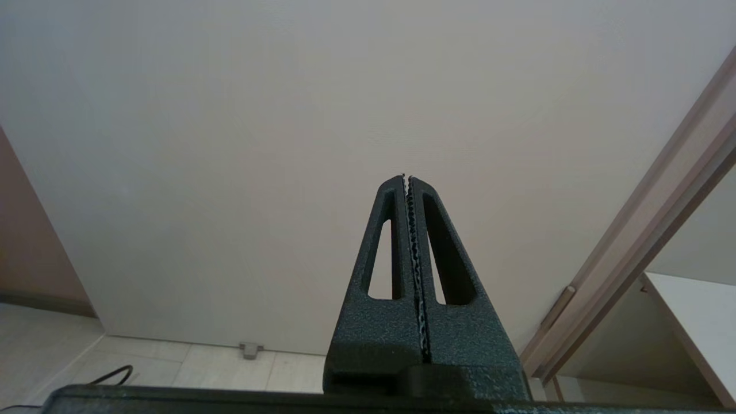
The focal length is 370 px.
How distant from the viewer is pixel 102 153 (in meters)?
0.538

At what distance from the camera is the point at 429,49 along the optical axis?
427 millimetres

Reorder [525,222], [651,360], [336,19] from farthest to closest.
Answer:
[651,360]
[525,222]
[336,19]

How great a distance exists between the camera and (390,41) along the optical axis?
42.4cm

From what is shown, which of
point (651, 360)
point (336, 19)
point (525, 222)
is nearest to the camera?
point (336, 19)

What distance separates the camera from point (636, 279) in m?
0.597

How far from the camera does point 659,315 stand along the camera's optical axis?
0.635 meters

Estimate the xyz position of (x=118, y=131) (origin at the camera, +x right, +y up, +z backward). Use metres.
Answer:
(-0.353, 0.109, -0.515)

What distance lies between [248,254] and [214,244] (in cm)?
6.0

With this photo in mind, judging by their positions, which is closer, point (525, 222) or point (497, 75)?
point (497, 75)

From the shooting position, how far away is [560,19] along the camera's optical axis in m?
0.400

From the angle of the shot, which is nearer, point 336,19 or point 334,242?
point 336,19

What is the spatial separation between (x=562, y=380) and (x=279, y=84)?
2.697 ft

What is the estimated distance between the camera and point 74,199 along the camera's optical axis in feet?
1.951

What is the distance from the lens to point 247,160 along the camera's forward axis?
533 millimetres

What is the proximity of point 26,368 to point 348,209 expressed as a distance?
2.547 feet

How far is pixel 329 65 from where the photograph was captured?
444 mm

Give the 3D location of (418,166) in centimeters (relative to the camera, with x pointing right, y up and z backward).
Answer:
(6.9, 6.1, -52.4)

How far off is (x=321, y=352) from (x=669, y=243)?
2.265 feet

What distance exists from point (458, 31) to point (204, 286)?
2.039 feet

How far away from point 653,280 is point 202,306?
0.814 meters

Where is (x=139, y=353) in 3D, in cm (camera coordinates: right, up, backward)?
(-51.1, -32.1, -81.4)

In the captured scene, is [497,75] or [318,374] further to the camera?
[318,374]
